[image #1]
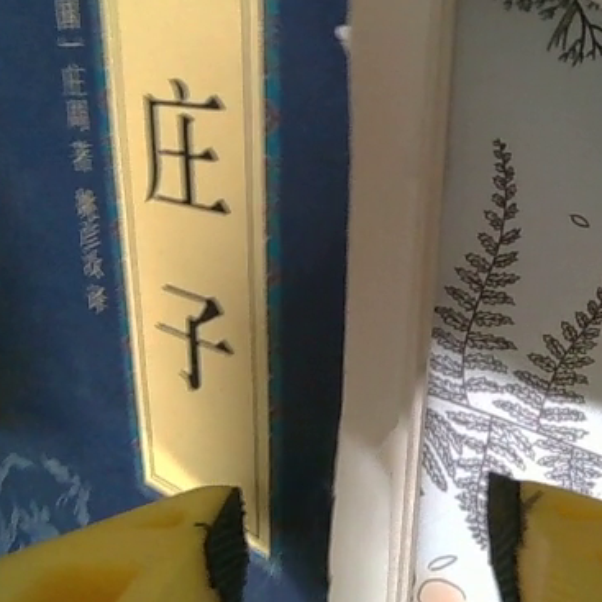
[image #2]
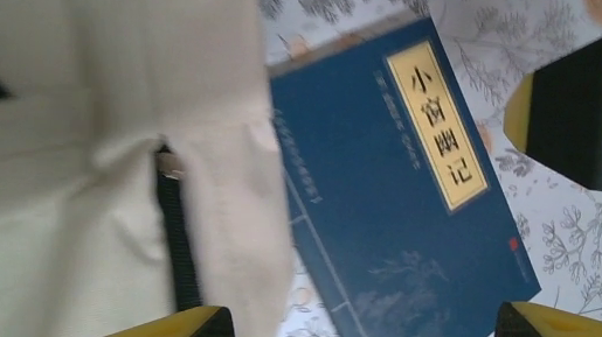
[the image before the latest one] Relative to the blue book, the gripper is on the right.
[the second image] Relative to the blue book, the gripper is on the left.
